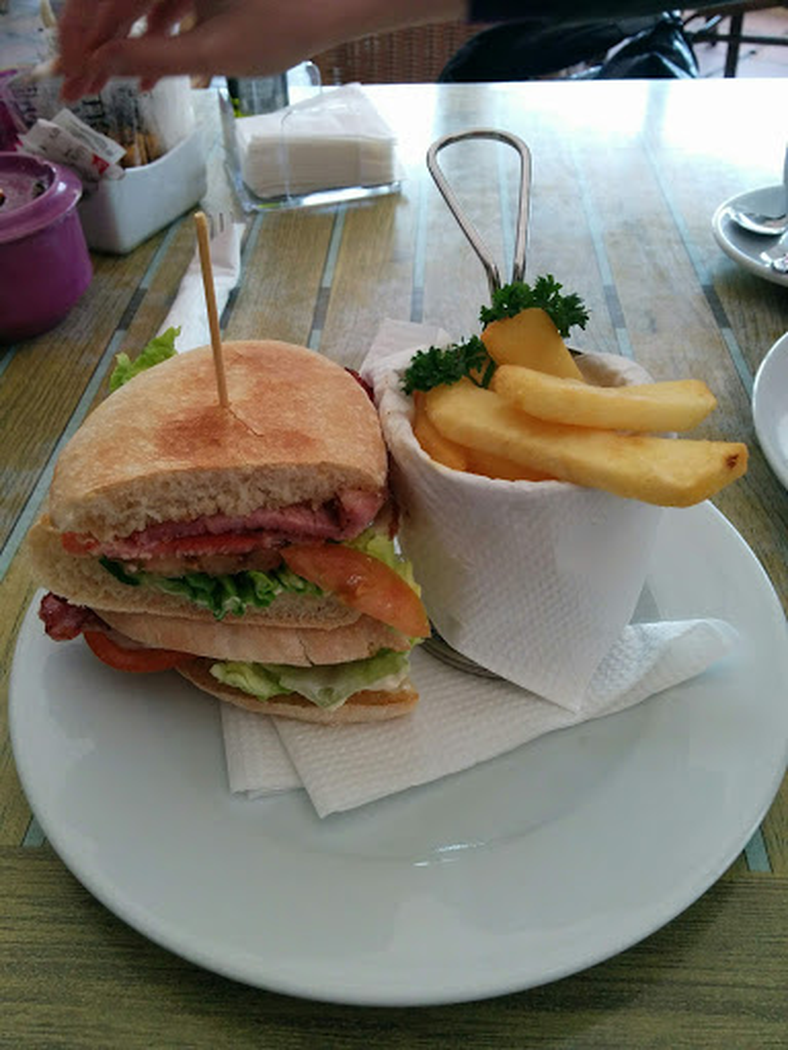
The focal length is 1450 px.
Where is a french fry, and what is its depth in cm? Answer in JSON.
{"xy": [587, 450], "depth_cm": 39.5}
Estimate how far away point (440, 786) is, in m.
0.419
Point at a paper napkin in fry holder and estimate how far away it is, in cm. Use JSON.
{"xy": [518, 550], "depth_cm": 41.7}
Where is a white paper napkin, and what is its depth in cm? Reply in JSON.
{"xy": [452, 700], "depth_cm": 44.4}
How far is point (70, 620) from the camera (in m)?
0.449
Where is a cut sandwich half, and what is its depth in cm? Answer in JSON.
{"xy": [237, 536], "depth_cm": 43.6}
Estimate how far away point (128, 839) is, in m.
0.396
